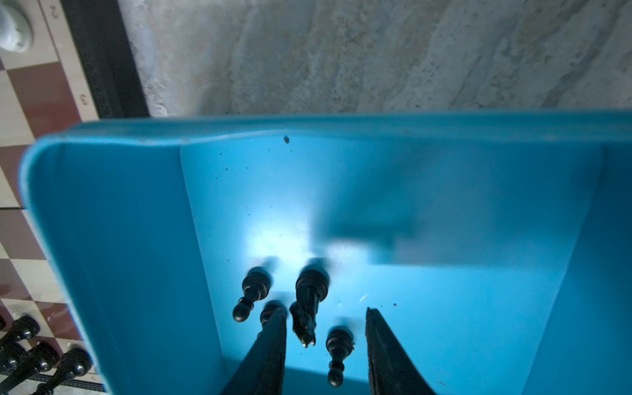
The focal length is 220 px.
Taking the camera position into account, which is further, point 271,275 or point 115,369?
point 271,275

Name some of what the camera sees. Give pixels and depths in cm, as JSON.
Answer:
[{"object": "black knight", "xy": [308, 300], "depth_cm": 10.8}, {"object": "black pawn", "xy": [336, 345], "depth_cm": 12.6}]

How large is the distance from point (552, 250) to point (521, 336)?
0.05m

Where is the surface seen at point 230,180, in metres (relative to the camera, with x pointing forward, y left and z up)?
(0.111, 0.047, 0.006)

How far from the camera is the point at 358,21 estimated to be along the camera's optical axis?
0.09m

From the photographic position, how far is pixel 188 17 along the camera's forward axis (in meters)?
0.10

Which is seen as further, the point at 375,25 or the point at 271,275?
the point at 271,275

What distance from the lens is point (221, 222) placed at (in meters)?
0.12

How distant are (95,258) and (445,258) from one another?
139mm

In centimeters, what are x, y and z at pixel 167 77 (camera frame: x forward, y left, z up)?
(10.4, 7.4, 5.2)

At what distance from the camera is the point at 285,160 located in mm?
104

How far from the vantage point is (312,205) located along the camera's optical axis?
0.359 ft

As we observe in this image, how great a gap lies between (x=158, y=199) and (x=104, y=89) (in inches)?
1.94

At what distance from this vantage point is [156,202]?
98mm

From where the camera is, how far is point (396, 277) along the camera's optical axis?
11.4cm

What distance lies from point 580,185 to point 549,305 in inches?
2.21

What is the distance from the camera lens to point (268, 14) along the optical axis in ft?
0.30

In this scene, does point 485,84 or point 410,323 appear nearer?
point 485,84
